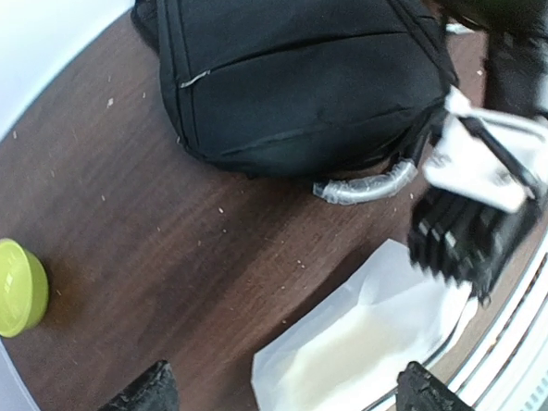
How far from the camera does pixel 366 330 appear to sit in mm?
197

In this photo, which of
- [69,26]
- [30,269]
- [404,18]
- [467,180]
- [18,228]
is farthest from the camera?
[69,26]

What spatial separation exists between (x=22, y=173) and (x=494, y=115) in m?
0.543

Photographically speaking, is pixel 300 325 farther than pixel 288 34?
No

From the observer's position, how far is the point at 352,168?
0.286m

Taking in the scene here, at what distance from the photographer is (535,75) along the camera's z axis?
0.107 meters

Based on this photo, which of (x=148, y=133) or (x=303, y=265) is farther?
(x=148, y=133)

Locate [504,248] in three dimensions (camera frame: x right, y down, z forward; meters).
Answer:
(0.072, 0.013, 0.079)

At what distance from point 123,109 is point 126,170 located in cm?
9.4

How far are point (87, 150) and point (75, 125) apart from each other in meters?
0.059

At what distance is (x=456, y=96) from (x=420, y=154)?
20.7 centimetres

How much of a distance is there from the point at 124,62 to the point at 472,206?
47.7 cm

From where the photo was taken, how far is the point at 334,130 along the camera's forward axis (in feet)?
0.874

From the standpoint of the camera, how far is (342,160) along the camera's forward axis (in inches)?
10.66

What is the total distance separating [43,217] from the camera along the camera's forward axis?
1.116 ft

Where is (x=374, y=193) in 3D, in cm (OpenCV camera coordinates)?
(9.6, -1.2, 28.7)

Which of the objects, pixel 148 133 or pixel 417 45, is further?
pixel 148 133

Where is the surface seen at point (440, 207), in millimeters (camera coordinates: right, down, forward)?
(55, 0, 93)

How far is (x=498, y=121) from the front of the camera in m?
0.099

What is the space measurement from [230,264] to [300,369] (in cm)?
13.0

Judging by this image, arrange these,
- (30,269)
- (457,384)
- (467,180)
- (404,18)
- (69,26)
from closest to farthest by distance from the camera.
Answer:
(467,180)
(457,384)
(30,269)
(404,18)
(69,26)

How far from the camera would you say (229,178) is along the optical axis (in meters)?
0.324

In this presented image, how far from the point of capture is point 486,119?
102 mm
